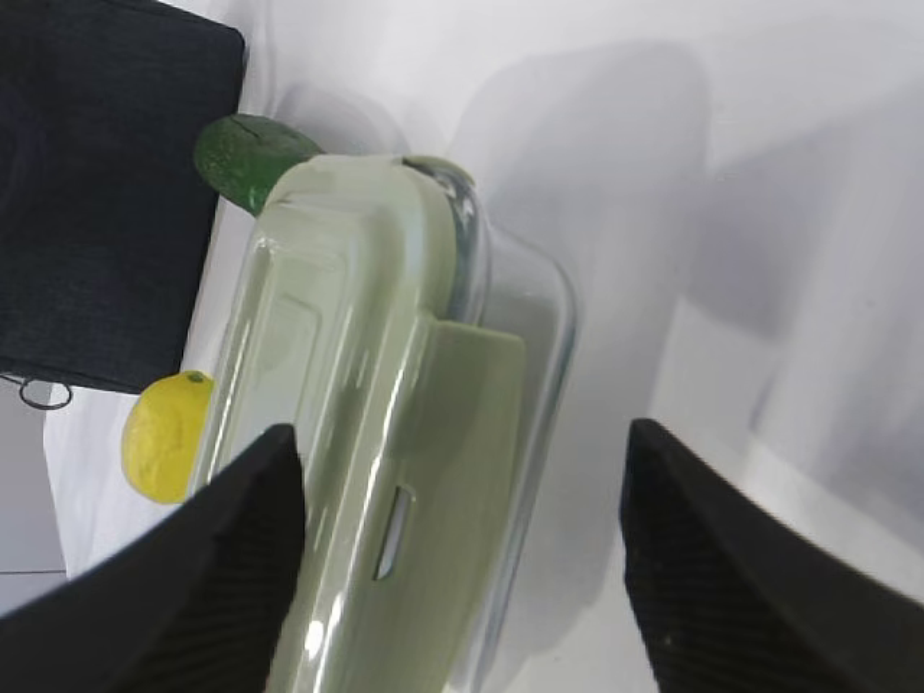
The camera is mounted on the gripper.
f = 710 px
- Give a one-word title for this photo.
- Container
- How much more must the gripper move forward for its fingers to be level with the box near [391, 435]? Report lengths in mm. Reply in plain English.
- 17 mm from the fingertips.
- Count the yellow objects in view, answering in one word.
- One
- How far laterally do the gripper fingers have to travel to be aligned with the box near [391, 435]? Report lengths in mm. Reply in plain English.
- Best guess: 13 mm left.
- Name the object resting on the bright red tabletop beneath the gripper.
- The surface is white, not red; a container is there.
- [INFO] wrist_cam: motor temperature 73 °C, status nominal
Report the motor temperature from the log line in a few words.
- 73 °C
